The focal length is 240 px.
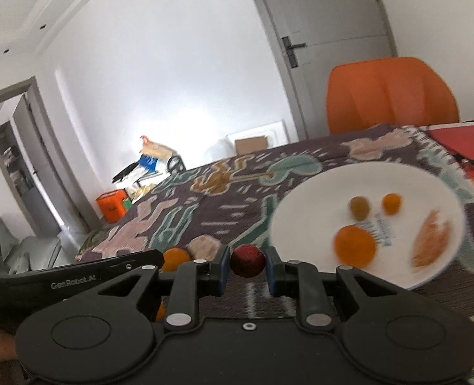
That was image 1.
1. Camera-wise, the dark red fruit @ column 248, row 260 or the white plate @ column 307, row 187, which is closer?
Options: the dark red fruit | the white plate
the dark red fruit
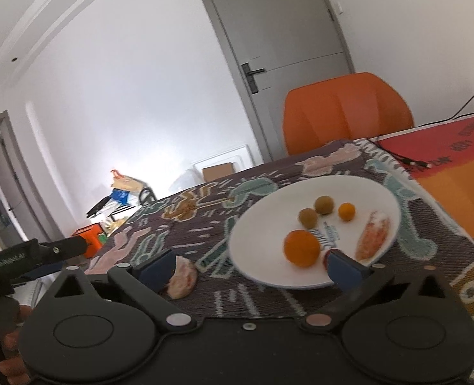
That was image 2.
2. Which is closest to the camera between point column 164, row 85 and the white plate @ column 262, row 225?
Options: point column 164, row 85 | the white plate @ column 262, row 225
the white plate @ column 262, row 225
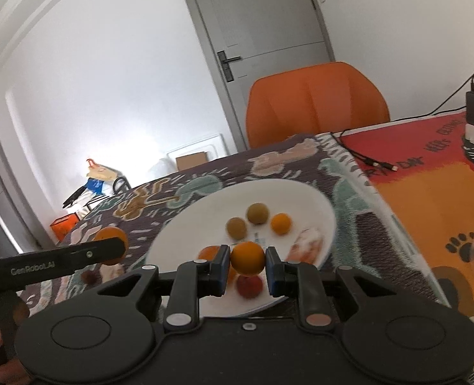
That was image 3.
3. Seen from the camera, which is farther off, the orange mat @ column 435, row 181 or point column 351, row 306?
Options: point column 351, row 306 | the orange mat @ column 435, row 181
the orange mat @ column 435, row 181
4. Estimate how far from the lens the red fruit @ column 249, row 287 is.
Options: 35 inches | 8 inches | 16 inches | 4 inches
8 inches
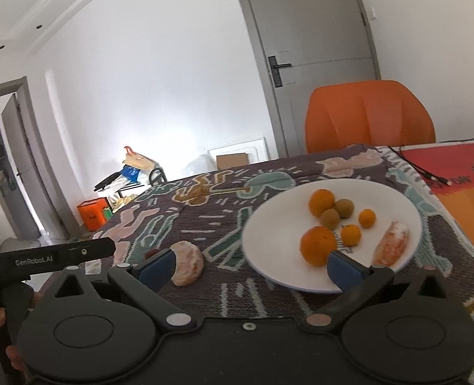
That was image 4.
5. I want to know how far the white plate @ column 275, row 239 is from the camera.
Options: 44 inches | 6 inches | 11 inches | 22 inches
11 inches
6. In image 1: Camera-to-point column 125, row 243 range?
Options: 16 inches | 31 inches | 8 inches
16 inches
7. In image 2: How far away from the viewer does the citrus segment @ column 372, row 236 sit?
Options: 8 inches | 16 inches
8 inches
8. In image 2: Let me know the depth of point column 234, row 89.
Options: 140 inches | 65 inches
65 inches
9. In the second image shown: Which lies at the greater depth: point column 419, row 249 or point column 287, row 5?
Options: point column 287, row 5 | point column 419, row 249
point column 287, row 5
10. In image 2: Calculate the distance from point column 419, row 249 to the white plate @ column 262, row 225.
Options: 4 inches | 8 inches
8 inches
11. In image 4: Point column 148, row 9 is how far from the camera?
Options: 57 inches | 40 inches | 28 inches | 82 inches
57 inches
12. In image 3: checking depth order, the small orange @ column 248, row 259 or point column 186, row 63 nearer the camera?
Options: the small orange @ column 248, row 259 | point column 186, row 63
the small orange @ column 248, row 259
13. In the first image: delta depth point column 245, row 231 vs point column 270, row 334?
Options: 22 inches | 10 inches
10 inches
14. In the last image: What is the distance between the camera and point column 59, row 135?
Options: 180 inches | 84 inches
84 inches
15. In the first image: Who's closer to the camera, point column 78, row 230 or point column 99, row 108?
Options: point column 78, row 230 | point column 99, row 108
point column 99, row 108
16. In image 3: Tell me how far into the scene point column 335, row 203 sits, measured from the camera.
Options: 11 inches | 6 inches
11 inches
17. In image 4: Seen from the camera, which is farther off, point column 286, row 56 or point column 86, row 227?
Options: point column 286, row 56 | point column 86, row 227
point column 86, row 227
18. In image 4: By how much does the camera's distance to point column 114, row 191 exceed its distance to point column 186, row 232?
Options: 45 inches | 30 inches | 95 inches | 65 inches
65 inches
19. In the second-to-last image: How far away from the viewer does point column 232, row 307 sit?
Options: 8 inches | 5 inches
8 inches
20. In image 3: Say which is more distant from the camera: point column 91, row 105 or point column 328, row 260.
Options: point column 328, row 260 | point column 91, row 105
point column 91, row 105
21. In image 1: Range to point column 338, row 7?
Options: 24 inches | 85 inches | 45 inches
45 inches
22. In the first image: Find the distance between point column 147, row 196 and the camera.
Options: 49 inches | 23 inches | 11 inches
23 inches
